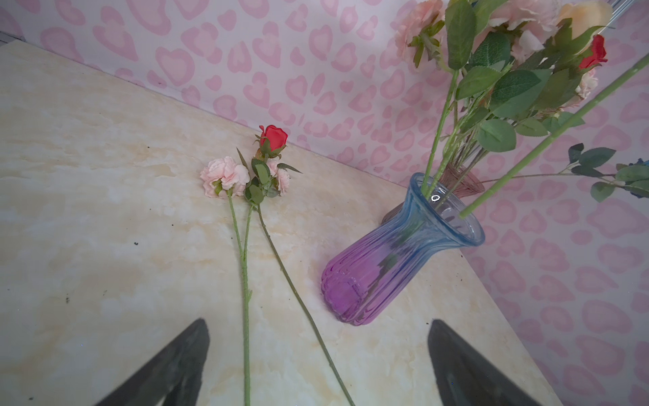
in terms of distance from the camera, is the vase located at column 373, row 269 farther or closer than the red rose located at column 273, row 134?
Closer

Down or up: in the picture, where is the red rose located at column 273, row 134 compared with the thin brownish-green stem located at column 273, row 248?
Up

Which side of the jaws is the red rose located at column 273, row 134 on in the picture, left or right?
Left

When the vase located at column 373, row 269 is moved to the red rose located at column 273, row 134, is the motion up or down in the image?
Up

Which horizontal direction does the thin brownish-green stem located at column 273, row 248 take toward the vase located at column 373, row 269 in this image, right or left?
Right

